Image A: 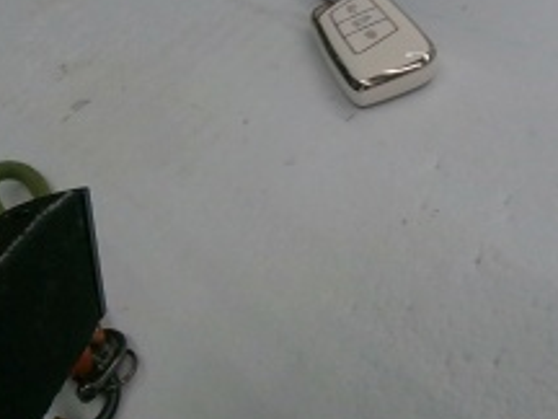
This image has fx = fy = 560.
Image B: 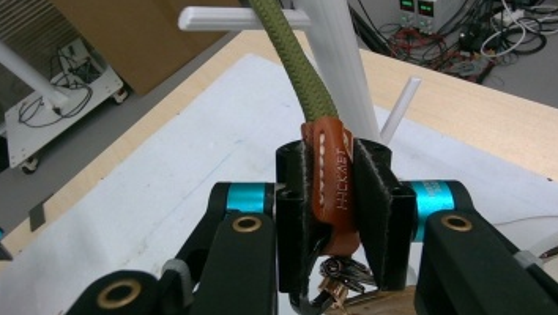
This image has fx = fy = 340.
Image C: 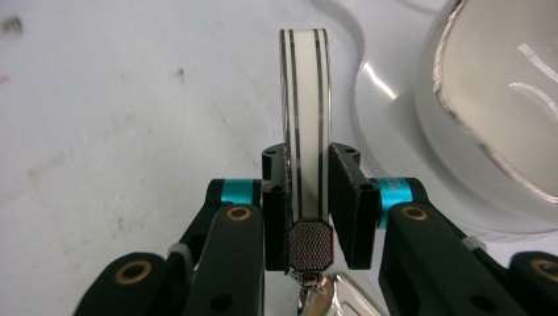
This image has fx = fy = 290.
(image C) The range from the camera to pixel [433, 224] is 6.3 centimeters.
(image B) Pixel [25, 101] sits 207.7 centimeters from the camera.
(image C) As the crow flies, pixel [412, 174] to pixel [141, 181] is 16.8 centimeters.
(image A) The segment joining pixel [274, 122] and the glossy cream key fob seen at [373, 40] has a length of 5.4 centimeters.
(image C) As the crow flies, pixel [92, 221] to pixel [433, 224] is 18.7 centimeters.
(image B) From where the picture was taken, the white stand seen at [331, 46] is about 14.5 centimeters away.
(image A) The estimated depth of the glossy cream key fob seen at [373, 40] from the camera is 23.0 centimeters.
